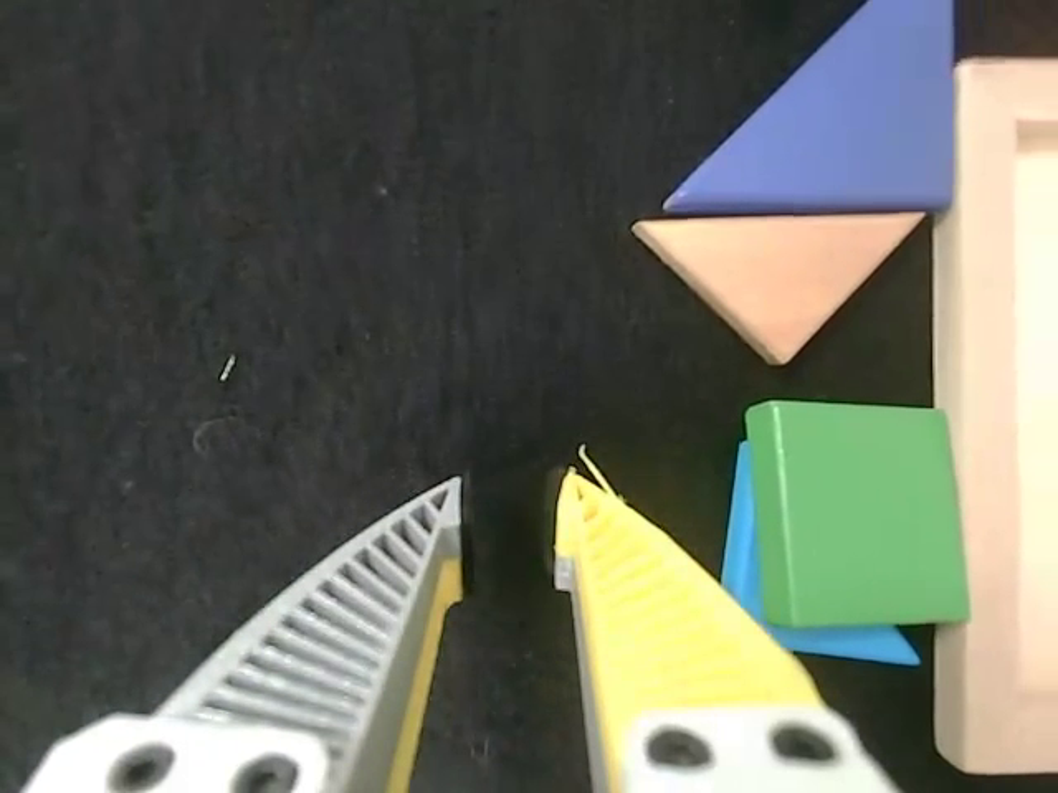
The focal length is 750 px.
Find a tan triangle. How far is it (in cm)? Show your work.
Location: (777, 273)
Edges: (778, 217), (782, 364)
Size in the image = sqrt((782 - 778)^2 + (364 - 217)^2) = 147 px
Actual size: about 2.4 cm
Distance = focal length * actual size / size in the image = 750 * 2.4 / 147 = 12.2 cm
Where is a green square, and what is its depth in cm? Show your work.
Location: (852, 514)
Edges: (847, 403), (867, 627)
Size in the image = sqrt((867 - 847)^2 + (627 - 403)^2) = 225 px
Actual size: about 3.6 cm
Distance = focal length * actual size / size in the image = 750 * 3.6 / 225 = 12.0 cm
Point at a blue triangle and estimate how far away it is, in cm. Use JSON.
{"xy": [852, 134], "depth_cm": 12.7}
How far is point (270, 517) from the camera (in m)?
0.13
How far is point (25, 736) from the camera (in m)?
0.14
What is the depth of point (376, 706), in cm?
8.1
